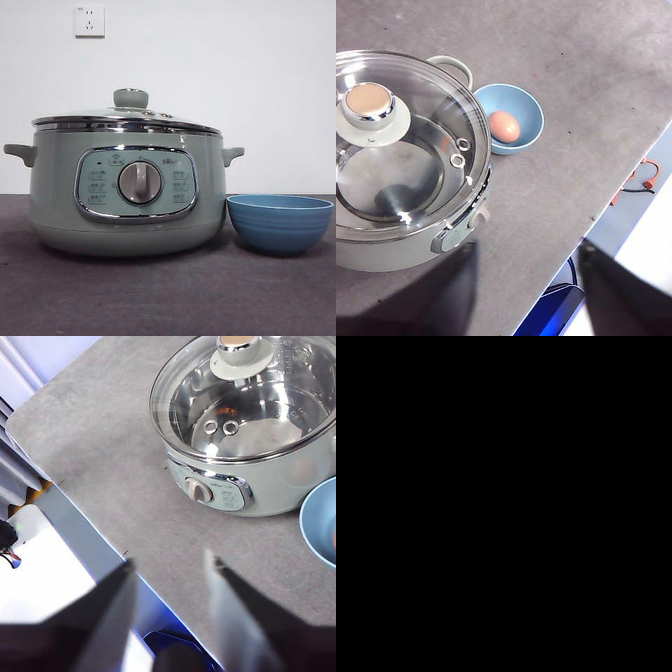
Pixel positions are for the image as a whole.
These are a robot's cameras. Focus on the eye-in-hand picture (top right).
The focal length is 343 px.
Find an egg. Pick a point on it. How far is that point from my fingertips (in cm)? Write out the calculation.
Where the fingertips would meet: at (527, 249), depth ~ 13.3 cm
Egg: at (504, 126), depth ~ 52.5 cm
Ahead = object depth - fingertip depth = 52.5 - 13.3 = 39.2 cm
Right of the fingertips ~ -3.7 cm
Down from the fingertips ~ -10.9 cm
Total distance = sqrt(ahead**2 + right**2 + down**2) = sqrt(39.2**2 + (-3.7)**2 + (-10.9)**2) = 40.9 cm
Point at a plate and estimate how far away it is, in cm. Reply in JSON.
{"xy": [533, 110], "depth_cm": 54.7}
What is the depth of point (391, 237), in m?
0.326
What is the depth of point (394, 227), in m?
0.336
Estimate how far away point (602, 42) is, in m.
0.719
